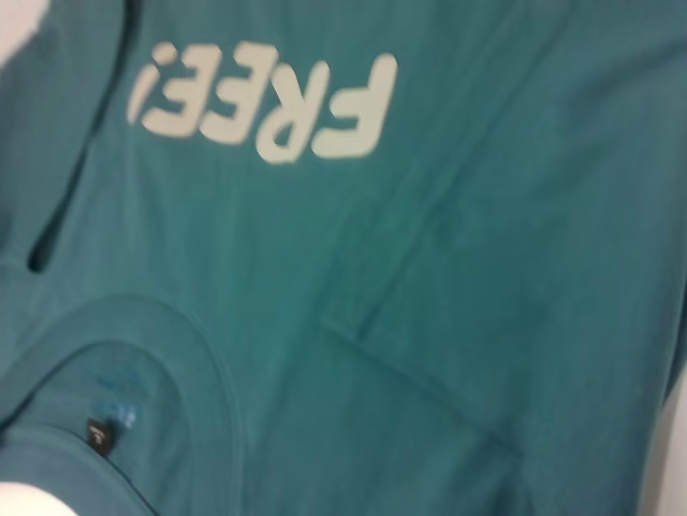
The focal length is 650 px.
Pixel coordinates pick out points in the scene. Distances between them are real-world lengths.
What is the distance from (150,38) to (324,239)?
0.20 meters

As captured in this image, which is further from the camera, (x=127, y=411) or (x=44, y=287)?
(x=44, y=287)

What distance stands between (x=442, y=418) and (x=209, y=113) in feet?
0.67

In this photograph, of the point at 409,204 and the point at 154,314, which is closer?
the point at 409,204

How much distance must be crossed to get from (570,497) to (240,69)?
25.4 centimetres

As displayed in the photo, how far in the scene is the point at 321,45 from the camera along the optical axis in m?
0.31

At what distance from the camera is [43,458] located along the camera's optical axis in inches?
12.93

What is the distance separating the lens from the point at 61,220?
379 millimetres

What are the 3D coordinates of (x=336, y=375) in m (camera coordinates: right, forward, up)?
(-0.005, 0.253, -0.045)

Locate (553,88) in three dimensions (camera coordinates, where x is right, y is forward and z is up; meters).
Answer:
(0.074, 0.239, 0.063)

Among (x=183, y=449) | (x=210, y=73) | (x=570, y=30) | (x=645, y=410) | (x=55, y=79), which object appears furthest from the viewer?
(x=55, y=79)

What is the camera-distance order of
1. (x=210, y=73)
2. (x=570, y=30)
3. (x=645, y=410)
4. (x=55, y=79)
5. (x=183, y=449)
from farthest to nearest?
(x=55, y=79), (x=210, y=73), (x=183, y=449), (x=570, y=30), (x=645, y=410)

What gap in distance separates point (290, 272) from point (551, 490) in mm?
137

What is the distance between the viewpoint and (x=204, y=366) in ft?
0.96

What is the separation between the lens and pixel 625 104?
22.2cm

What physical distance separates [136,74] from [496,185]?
0.797 feet

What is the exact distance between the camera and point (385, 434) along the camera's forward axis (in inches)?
9.23

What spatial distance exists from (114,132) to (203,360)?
0.16 metres

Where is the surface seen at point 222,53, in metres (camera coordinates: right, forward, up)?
(-0.068, 0.350, 0.111)

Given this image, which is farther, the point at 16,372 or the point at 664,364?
the point at 16,372

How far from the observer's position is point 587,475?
19.4 cm

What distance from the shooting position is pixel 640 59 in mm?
224

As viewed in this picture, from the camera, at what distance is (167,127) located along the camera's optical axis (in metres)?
0.35
